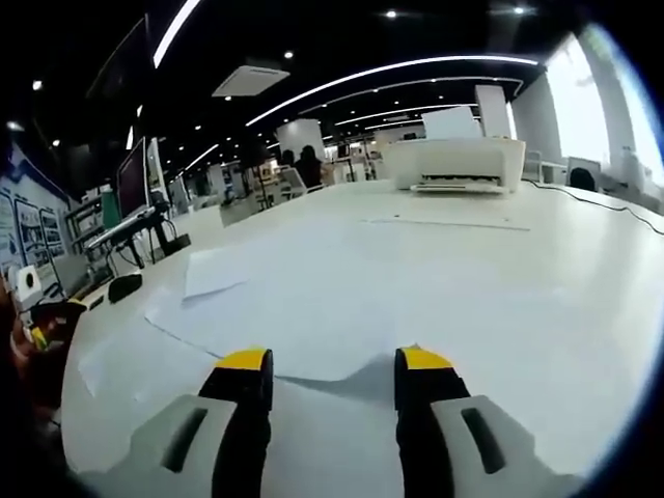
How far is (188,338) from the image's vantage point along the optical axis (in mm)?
163

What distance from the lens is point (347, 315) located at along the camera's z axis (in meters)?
0.17

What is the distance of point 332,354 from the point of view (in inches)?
5.22

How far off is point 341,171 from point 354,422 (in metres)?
3.79

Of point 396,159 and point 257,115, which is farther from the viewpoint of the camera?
point 257,115

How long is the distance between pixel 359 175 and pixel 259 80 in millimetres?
2606

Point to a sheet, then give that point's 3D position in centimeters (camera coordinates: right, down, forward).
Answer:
[311, 312], at (-1.8, 5.1, 17.9)

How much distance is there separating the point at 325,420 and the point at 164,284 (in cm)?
36.1

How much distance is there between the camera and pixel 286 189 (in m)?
3.41

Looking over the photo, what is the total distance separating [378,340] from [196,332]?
0.17m

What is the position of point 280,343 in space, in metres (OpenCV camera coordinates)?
(-0.039, 0.068, 0.148)

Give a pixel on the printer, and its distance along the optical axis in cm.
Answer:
(453, 163), 51.2 cm

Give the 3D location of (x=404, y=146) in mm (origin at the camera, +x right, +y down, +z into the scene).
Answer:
(201, -297, 543)

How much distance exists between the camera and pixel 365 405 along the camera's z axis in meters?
0.09

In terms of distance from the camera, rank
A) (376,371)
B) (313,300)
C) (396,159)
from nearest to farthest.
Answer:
(376,371) → (313,300) → (396,159)

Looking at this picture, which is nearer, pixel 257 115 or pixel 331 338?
pixel 331 338

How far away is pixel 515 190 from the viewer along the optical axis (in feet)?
1.41

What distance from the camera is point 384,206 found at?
473mm

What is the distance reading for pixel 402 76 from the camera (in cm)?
346.3
